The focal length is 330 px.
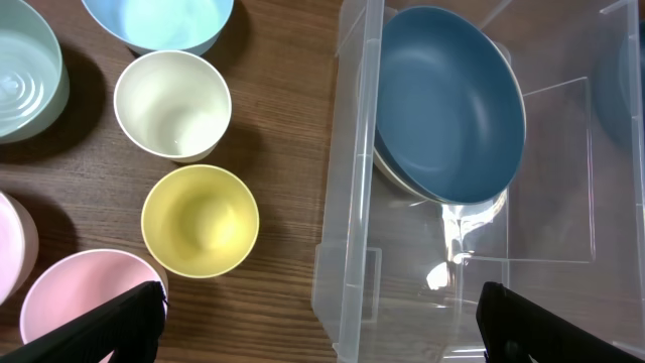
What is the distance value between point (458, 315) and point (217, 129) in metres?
0.322

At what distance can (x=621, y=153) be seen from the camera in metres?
0.302

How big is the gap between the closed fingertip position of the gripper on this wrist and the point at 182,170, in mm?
167

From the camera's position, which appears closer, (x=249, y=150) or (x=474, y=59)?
(x=249, y=150)

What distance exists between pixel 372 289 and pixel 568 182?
0.788ft

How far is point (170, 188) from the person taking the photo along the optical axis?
0.785 feet

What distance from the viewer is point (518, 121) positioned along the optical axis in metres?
0.347

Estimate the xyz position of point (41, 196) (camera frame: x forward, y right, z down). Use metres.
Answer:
(0.265, -0.231, 0.011)

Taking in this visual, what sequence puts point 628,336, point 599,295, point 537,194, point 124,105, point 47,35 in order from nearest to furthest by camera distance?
point 124,105
point 47,35
point 628,336
point 599,295
point 537,194

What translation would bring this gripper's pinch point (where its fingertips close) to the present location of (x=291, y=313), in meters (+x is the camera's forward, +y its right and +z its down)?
(0.216, -0.030, 0.091)

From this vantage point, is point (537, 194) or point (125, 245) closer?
point (125, 245)

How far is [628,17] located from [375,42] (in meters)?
0.273

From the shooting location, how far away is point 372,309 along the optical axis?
33.5 centimetres

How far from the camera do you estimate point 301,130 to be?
33.7cm

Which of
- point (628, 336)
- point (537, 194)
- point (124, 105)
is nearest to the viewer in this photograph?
point (124, 105)

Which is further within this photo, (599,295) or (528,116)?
(528,116)

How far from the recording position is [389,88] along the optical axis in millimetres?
351

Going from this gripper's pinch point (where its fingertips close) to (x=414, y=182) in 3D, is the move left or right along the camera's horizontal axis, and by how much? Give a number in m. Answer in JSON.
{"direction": "right", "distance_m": 0.080}

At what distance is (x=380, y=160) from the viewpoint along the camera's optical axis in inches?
11.93

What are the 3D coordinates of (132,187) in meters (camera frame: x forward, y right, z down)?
(0.285, -0.168, 0.004)

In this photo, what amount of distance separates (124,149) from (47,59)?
9.5cm

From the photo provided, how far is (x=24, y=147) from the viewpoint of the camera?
0.266m

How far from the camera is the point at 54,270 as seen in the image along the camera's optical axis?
0.197 m

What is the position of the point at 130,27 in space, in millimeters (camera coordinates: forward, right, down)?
(299, -178, -143)

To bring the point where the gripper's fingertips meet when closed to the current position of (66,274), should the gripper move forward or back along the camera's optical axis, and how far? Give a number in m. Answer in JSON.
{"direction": "forward", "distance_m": 0.113}

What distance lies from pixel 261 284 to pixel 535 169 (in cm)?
34.2

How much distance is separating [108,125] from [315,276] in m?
0.235
